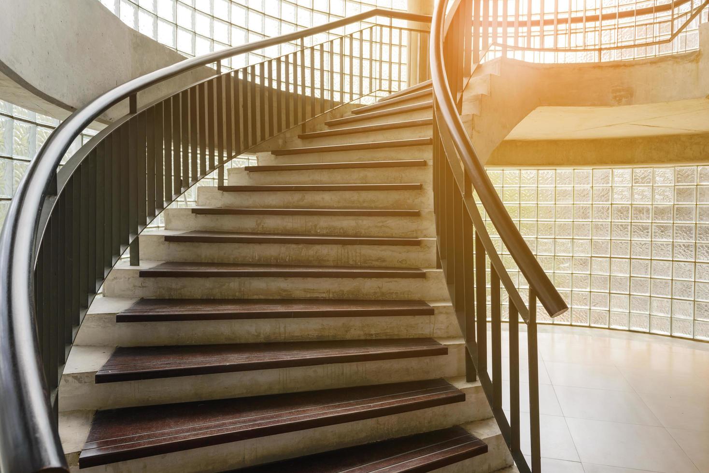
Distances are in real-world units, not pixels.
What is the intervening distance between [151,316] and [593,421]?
299 centimetres

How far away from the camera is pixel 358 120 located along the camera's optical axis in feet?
12.6

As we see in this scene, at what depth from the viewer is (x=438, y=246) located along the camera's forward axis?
2184mm

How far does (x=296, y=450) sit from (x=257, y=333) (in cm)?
58

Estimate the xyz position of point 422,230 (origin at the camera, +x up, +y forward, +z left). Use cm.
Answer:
(4, 265, -42)

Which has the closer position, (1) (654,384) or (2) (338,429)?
(2) (338,429)

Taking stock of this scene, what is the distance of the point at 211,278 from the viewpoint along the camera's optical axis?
7.38 ft

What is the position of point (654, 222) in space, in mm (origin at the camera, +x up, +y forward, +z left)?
(205, 6246, -4323)

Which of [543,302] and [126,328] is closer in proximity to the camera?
[543,302]

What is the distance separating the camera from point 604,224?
6.59 meters

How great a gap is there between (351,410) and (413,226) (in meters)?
1.24

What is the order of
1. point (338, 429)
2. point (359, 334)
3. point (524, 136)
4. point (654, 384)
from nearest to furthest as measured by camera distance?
point (338, 429) < point (359, 334) < point (654, 384) < point (524, 136)

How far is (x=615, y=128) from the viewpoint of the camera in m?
5.08

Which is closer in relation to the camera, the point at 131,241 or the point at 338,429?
the point at 338,429

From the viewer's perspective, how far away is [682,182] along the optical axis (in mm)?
6035

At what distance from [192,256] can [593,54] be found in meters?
7.10

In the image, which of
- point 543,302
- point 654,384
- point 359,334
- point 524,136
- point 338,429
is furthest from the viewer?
point 524,136

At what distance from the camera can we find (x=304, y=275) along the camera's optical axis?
2.29 metres

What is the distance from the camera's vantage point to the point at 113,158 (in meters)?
2.08

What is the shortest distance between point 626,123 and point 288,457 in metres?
4.97

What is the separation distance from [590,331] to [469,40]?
4724 mm

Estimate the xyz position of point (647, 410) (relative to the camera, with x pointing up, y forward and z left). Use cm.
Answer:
(-133, 332, -224)

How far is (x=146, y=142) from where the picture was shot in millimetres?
2385
